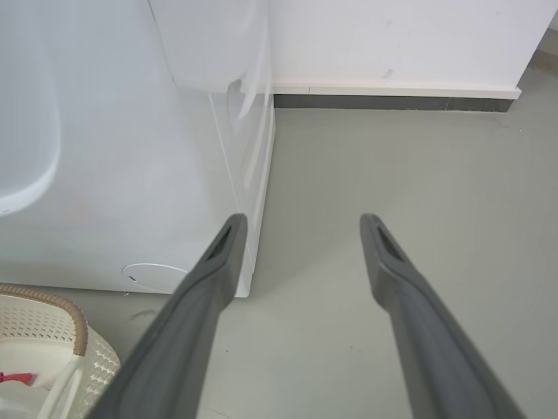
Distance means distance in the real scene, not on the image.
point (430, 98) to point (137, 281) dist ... 32.2 inches
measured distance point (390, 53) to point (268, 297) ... 25.5 inches
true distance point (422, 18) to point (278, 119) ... 16.7 inches
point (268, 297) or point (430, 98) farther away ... point (430, 98)
